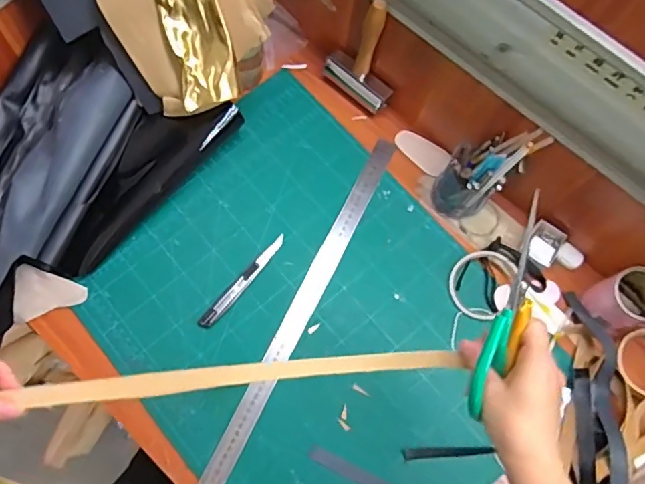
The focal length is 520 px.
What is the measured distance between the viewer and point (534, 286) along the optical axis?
0.704m

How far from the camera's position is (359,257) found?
69.7cm

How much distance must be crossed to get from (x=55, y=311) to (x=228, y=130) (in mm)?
333

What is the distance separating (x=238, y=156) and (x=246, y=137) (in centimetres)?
3.1

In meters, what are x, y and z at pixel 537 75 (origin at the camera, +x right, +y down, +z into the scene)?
(0.239, -0.186, 0.646)

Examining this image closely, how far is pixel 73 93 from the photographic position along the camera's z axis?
25.25 inches

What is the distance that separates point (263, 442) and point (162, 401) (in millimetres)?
133

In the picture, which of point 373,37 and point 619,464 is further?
point 373,37

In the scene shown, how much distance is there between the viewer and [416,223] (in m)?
0.724

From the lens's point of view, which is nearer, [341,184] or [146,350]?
[146,350]

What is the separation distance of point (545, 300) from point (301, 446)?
36.3 cm

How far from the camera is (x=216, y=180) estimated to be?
71.1 cm

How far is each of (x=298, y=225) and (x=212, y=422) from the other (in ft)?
0.912

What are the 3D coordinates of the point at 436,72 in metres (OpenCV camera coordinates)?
(0.140, -0.213, 0.709)

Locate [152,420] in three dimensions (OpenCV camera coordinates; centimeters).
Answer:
(-20.8, 21.8, 59.5)

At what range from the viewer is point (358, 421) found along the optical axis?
0.622 metres

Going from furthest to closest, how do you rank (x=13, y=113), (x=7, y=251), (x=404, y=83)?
1. (x=404, y=83)
2. (x=13, y=113)
3. (x=7, y=251)

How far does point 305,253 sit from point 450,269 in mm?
189

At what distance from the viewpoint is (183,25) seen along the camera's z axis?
2.030 feet

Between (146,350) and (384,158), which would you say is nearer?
(146,350)

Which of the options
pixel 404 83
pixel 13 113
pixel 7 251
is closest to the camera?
pixel 7 251

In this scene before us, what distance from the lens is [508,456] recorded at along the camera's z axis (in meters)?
0.409

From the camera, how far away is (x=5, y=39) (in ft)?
2.107
